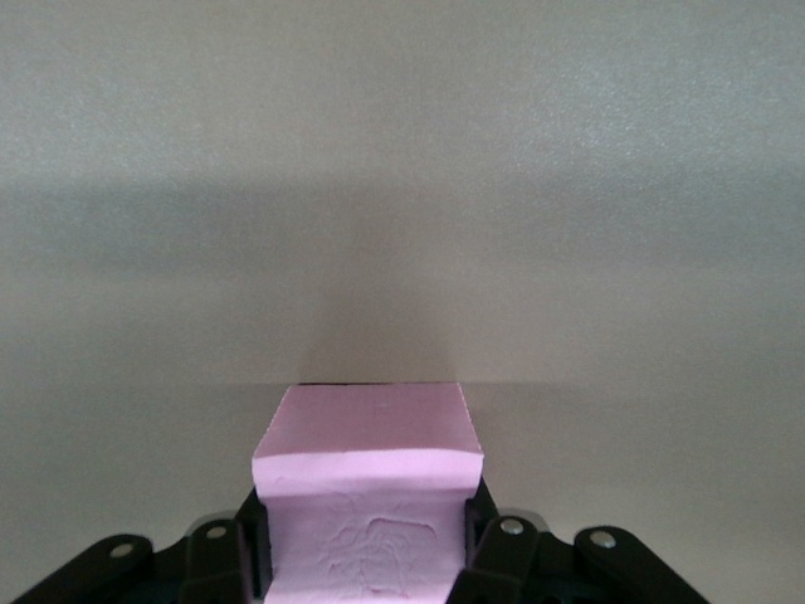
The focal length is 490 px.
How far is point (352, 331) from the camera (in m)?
0.178
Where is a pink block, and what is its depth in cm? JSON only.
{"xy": [367, 471], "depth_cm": 12.6}
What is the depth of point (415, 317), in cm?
17.6
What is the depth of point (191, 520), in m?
0.200
